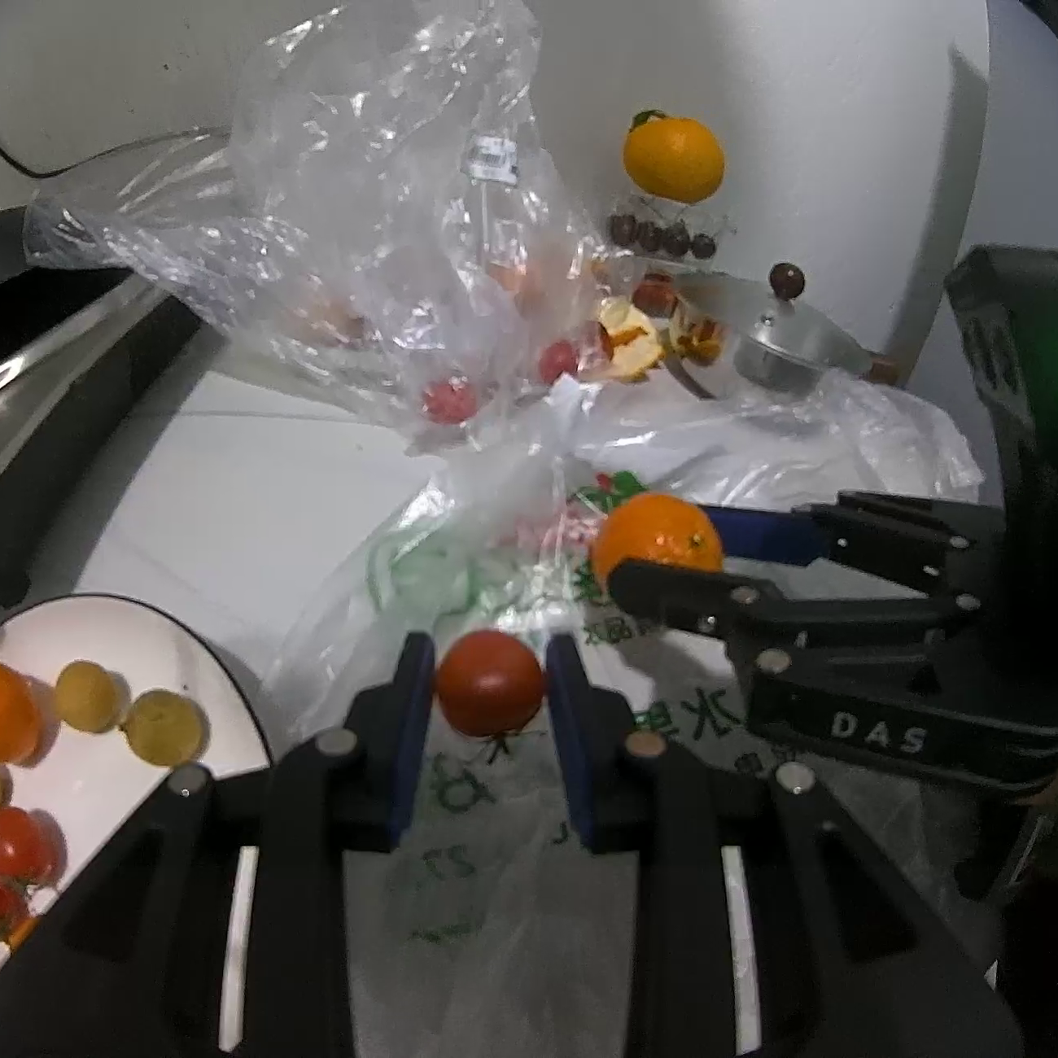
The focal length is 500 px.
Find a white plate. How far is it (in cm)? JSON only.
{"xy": [106, 782], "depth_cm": 11.8}
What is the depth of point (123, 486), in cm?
22.8
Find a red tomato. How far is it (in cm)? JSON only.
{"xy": [489, 688], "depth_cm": 11.1}
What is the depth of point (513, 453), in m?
0.196
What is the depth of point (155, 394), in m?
0.295
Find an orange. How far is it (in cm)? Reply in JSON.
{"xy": [672, 155], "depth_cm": 32.3}
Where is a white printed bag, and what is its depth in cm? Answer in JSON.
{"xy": [480, 823], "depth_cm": 13.5}
